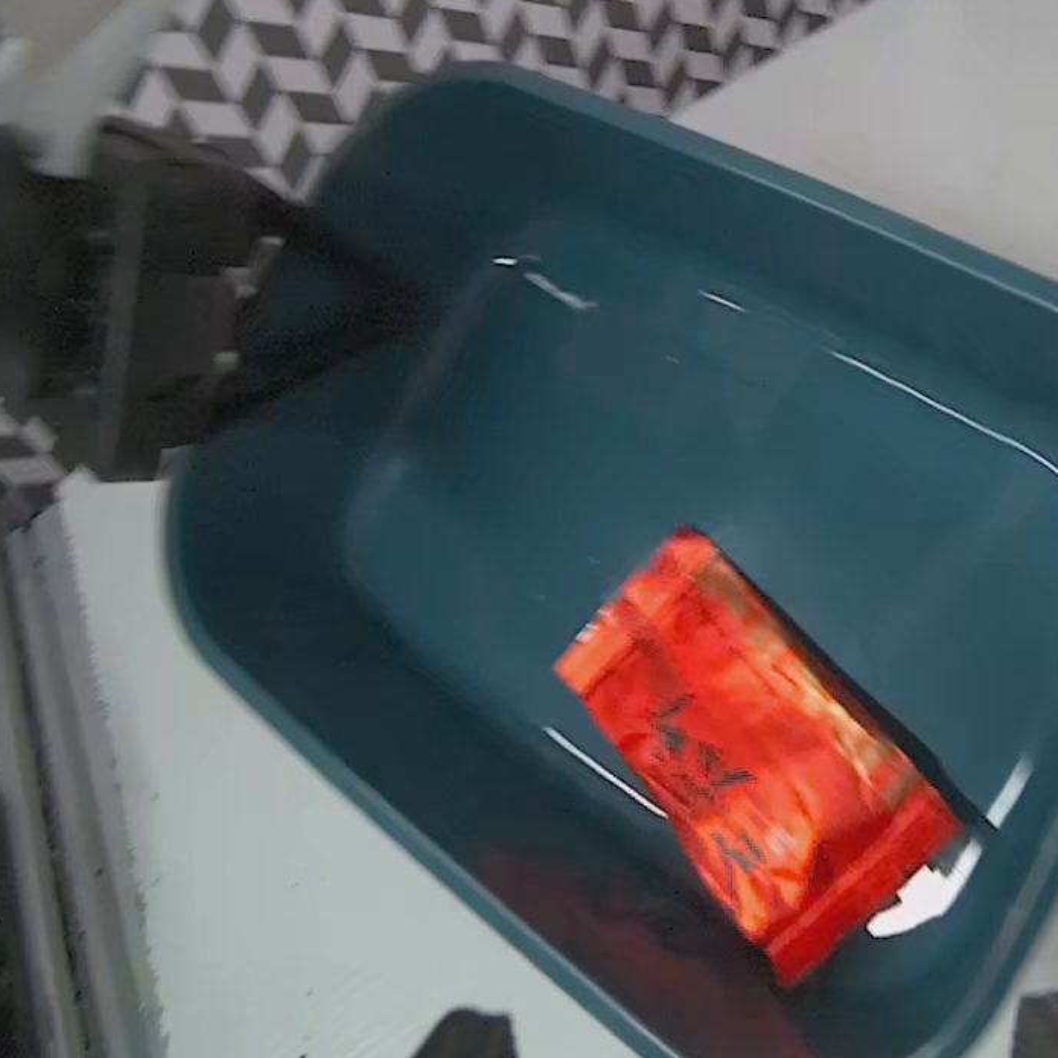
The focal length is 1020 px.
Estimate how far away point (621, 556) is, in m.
0.287
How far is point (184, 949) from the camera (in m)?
0.389
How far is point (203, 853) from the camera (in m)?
0.411
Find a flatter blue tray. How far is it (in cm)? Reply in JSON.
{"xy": [690, 346], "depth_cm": 29.8}
